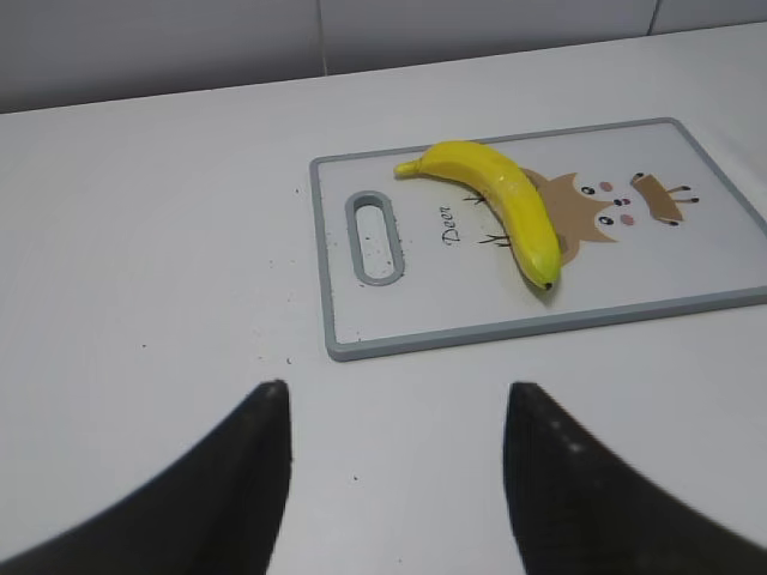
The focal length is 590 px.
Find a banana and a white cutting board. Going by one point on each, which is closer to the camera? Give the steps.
Banana: at (472, 164), depth: about 50.6 cm
White cutting board: at (461, 292), depth: about 44.5 cm
Compare the depths: 44.5 < 50.6
Closer: white cutting board
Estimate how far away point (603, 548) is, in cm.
7.0
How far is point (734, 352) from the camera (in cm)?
41.1
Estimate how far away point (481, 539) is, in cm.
33.1
